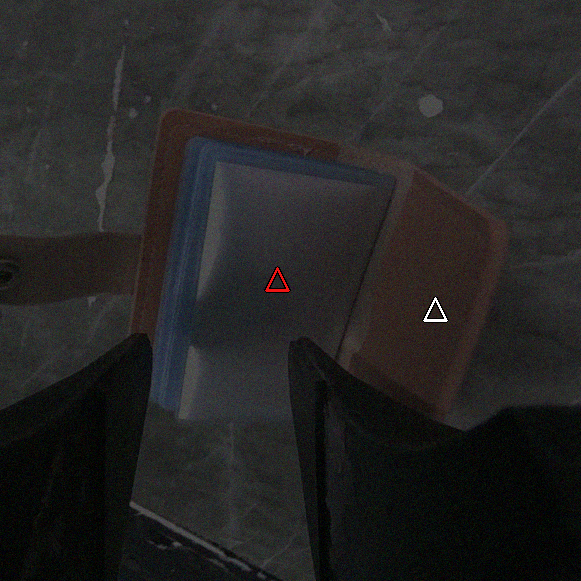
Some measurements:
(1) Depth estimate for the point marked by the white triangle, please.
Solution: approx. 125 millimeters
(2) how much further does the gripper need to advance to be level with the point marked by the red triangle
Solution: approx. 17 millimeters
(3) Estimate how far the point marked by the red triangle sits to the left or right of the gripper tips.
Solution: right: 16 millimeters
